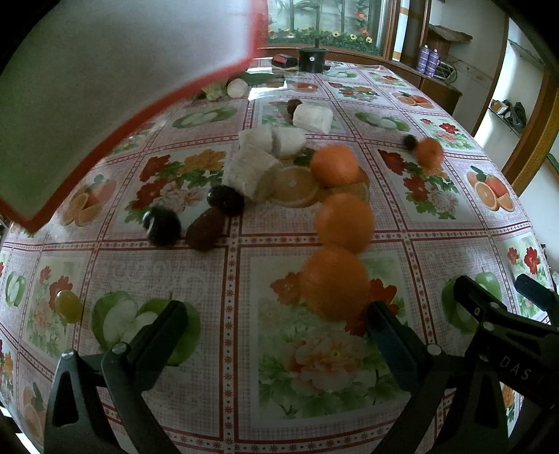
Which one is farther, camera-wise: the black pot or the orange @ <334, 284>? black pot
The dark fruit @ <224, 197> is how far from the camera in inches? Roughly is fine. Leave out the unit. 5
Am I right that the dark fruit @ <224, 197> is wider than 2 in? no
